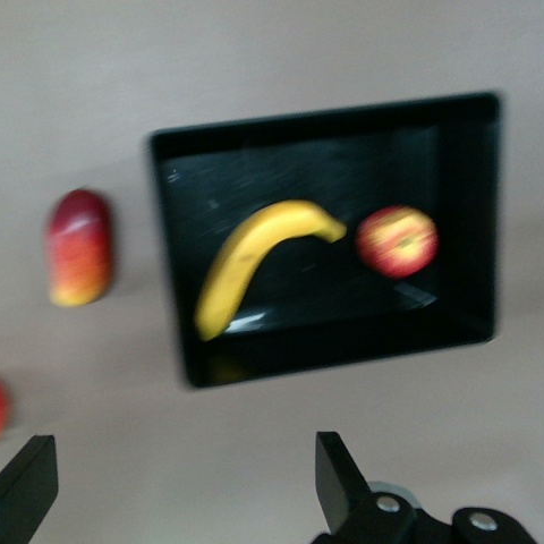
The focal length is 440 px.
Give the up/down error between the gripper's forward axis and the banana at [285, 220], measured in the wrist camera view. 9.5 centimetres up.
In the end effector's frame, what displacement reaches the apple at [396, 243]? 19.0 centimetres right, 7.2 centimetres up and 28.4 centimetres forward to reach the apple at [396, 243].
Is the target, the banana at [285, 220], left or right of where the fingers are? Going by the photo, right.
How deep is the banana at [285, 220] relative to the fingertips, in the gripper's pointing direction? 30.0 centimetres ahead.
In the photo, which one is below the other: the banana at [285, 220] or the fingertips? The fingertips appear below the banana at [285, 220] in the photo.
